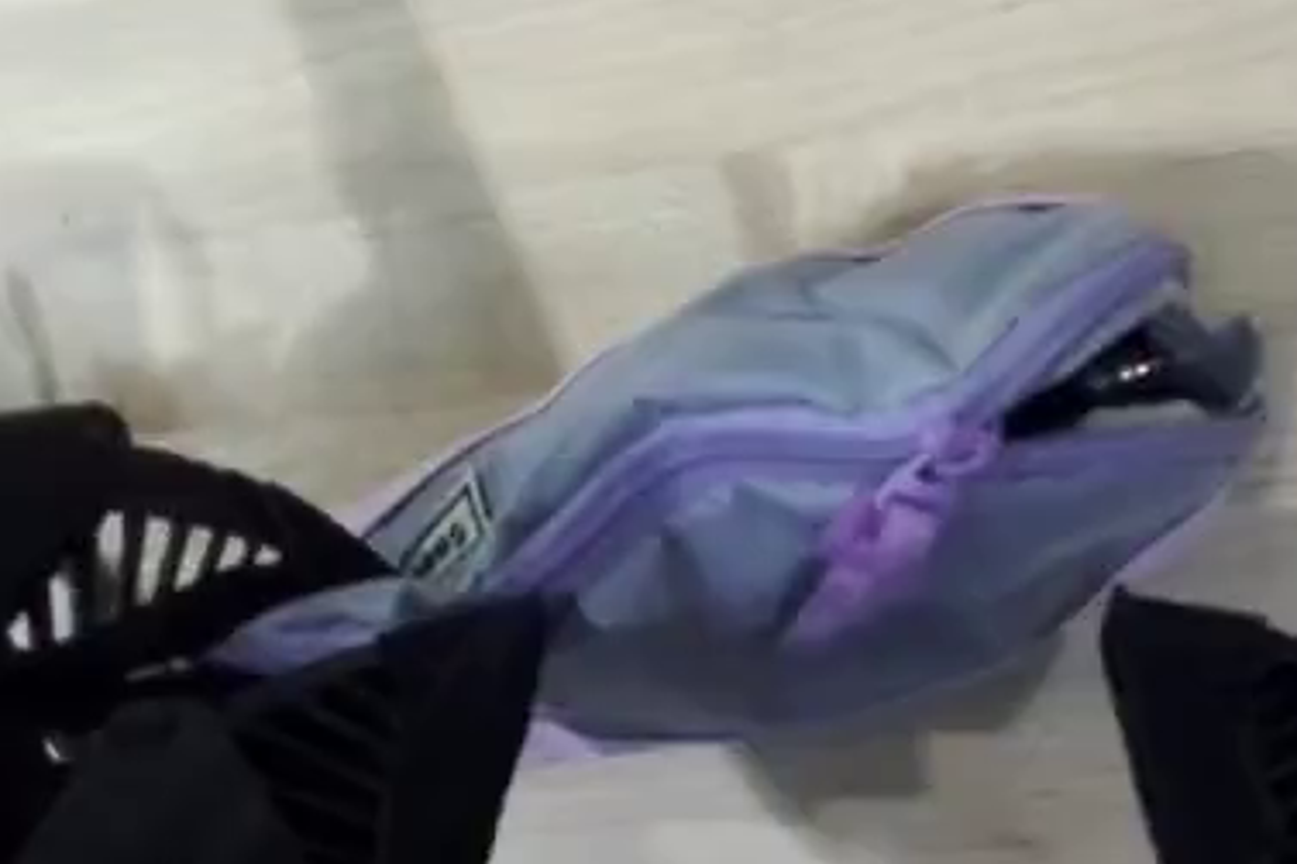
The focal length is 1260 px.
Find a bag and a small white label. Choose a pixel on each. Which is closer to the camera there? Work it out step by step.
Bag: pixel (817, 497), depth ~ 21.7 cm
Small white label: pixel (459, 531), depth ~ 25.3 cm
Depths: 21.7 < 25.3
Closer to the camera: bag
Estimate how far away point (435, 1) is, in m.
0.294
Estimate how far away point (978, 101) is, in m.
0.278
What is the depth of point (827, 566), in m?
0.216
